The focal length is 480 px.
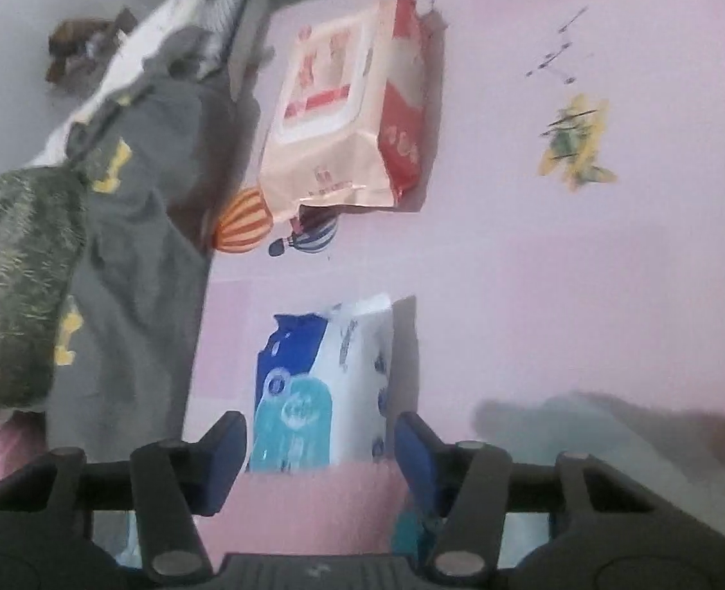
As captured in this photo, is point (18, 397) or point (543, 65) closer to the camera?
point (543, 65)

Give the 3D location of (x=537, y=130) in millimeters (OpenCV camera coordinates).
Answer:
(113, -105, 282)

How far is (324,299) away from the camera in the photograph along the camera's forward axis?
338 millimetres

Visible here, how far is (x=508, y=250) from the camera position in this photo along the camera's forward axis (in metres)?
0.27

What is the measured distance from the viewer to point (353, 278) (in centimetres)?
33.0

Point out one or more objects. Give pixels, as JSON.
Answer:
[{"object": "pink pouch", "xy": [318, 497]}]

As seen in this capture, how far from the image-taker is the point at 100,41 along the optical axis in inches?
80.85

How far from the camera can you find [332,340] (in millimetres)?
266

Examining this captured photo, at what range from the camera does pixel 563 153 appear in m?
0.27

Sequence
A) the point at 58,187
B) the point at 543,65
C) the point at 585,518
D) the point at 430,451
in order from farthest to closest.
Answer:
1. the point at 58,187
2. the point at 543,65
3. the point at 430,451
4. the point at 585,518

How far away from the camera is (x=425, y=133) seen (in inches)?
13.14

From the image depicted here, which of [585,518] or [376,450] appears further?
[376,450]

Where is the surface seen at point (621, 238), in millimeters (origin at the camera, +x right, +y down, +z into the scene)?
(141, -31, 232)

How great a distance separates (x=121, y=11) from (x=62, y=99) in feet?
2.02

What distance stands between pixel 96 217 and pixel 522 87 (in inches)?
15.55

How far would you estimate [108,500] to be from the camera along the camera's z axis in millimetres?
77

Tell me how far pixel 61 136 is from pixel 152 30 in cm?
36.5

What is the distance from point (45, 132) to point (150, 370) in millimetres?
2595
